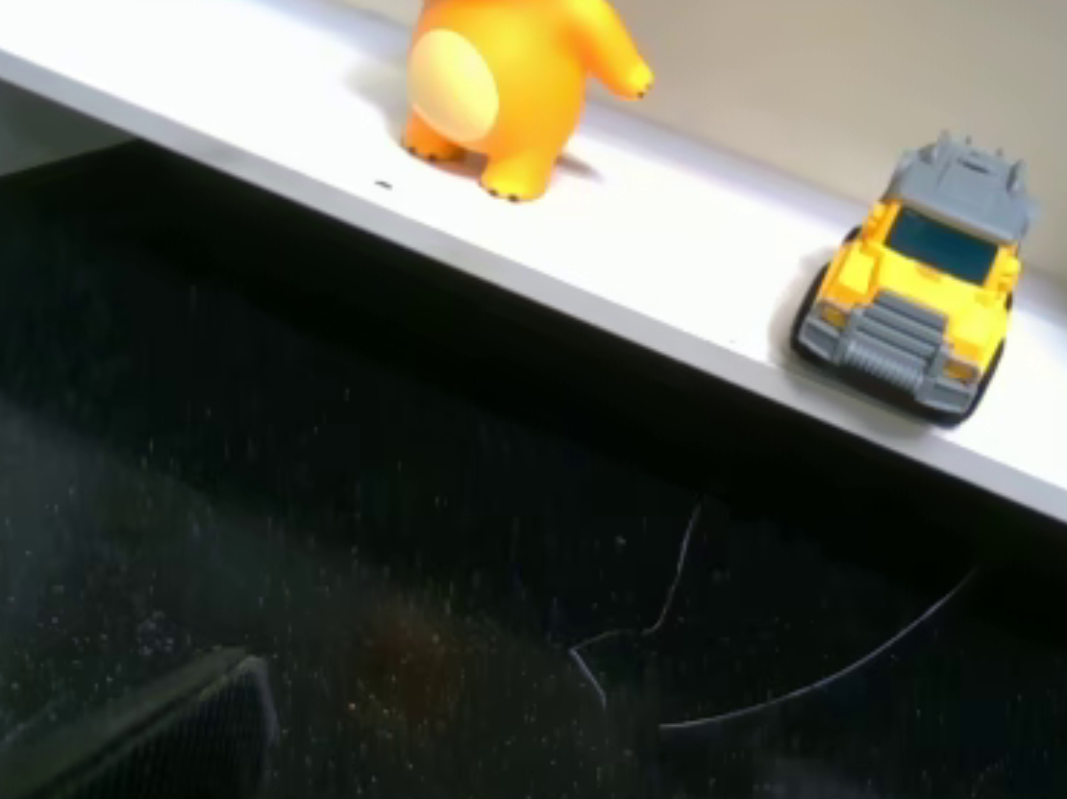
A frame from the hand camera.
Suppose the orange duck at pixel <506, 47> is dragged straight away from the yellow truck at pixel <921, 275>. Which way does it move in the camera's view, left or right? Left
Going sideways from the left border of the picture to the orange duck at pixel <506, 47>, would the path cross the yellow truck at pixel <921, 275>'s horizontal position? No
